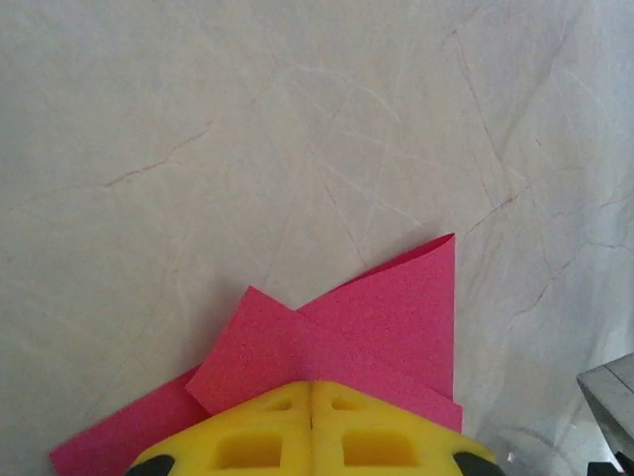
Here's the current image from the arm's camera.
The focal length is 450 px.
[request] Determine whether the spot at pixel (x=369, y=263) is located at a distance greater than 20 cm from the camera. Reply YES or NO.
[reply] NO
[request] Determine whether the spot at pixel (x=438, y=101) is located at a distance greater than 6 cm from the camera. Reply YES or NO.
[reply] YES
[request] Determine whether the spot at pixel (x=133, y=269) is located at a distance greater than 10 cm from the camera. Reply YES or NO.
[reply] NO
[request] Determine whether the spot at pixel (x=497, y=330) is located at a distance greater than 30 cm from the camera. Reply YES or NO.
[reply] NO
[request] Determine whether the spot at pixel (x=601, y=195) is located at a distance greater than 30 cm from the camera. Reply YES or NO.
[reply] NO
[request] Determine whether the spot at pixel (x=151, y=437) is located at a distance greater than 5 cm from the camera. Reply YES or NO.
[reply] YES
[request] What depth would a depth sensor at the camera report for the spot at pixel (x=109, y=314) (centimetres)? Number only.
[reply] 6.3
